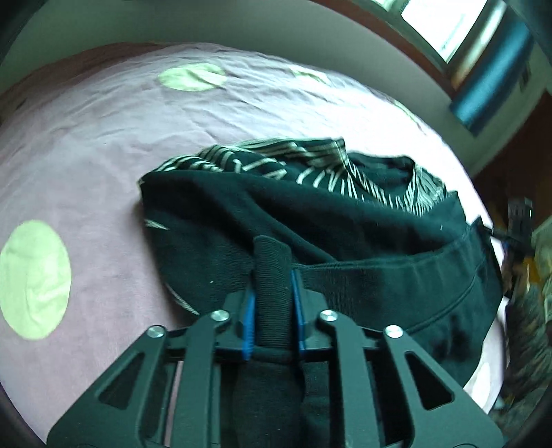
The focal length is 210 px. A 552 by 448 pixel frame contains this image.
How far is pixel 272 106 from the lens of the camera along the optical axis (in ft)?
0.91

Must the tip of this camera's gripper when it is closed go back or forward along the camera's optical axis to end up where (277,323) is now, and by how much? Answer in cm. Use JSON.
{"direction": "back", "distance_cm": 4.7}

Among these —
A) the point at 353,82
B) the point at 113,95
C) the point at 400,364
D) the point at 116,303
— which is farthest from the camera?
the point at 353,82

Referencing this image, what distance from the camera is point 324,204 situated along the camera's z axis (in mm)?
155

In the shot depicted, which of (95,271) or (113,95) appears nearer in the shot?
(95,271)

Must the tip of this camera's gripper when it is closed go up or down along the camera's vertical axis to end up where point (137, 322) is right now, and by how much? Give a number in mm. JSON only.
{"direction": "down", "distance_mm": 29}

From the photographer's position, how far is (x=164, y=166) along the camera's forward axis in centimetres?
14.7

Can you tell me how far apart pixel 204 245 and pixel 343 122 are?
32.5 centimetres

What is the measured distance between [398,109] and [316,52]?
32.3 cm

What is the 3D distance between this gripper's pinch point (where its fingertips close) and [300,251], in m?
0.03

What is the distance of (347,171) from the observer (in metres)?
0.23

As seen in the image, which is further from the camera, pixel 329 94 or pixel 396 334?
pixel 329 94

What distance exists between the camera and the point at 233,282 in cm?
11.9

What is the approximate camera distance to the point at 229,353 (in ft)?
0.20

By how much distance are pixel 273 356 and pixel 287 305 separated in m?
0.02

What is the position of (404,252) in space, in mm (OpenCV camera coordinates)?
(122, 28, 175)

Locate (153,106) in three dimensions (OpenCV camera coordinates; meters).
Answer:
(-0.154, -0.147, 0.206)

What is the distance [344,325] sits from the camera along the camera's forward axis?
2.79 inches

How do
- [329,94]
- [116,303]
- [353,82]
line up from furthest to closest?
[353,82]
[329,94]
[116,303]

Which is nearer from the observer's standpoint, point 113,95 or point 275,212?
point 275,212

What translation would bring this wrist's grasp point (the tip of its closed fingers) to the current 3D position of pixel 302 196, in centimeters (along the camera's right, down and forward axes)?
(1.9, -5.4, 2.1)

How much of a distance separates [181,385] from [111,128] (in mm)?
255

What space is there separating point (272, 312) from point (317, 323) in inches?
0.82

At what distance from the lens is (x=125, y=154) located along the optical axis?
0.16m

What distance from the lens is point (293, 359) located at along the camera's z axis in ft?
0.25

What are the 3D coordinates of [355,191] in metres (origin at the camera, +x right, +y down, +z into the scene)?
(0.092, -0.037, 0.230)

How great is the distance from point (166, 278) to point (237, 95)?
0.861 feet
